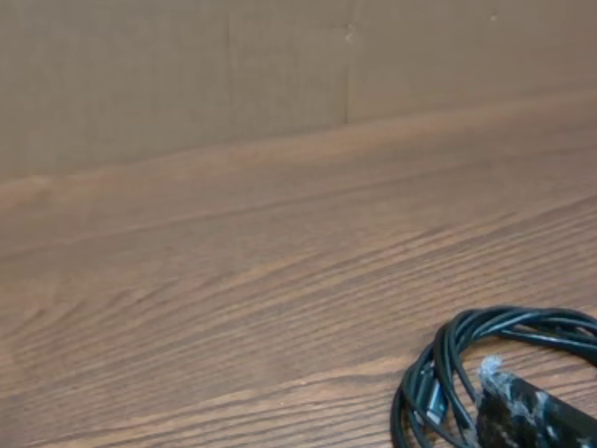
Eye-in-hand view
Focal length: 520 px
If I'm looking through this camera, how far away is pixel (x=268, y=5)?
22.7 inches
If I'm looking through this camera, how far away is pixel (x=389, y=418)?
11.7 inches
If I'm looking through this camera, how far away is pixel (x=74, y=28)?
20.3 inches
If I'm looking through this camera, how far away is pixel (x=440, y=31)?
26.3 inches
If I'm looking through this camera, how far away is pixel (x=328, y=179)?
21.5 inches
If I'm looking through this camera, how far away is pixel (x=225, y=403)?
11.9 inches
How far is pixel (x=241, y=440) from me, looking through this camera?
11.1 inches
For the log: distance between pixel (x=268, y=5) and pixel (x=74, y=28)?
8.4 inches
